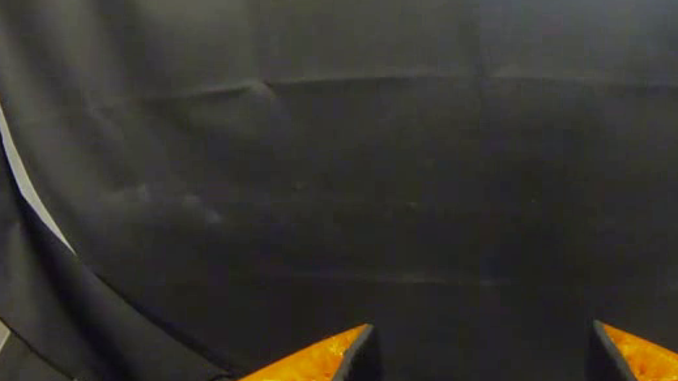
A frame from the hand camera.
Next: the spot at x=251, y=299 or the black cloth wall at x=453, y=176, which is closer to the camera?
black cloth wall at x=453, y=176
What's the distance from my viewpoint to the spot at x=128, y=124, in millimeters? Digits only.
681
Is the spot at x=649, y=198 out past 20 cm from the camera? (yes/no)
yes
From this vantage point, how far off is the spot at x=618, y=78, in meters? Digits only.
0.421
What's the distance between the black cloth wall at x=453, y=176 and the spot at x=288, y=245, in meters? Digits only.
0.333
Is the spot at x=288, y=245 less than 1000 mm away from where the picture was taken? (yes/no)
yes
